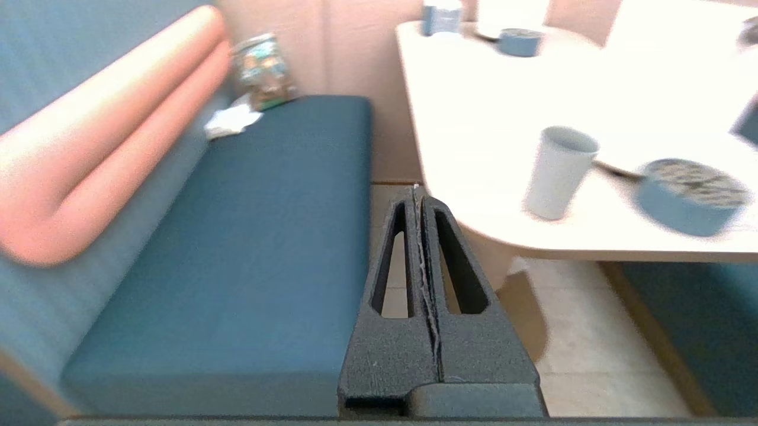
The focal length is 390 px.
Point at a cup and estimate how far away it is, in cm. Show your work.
Position in the image: (559, 163)
Opposite edges: (538, 216), (574, 130)
Apparent size = √((574 - 538)² + (216 - 130)²) = 93 px
Real size ≈ 12.5 cm
Distance from the camera = focal length · real size / apparent size = 390 · 12.5 / 93 = 52.4 cm
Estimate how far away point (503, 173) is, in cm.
62.7
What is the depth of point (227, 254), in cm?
82.3
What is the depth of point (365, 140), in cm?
126.9
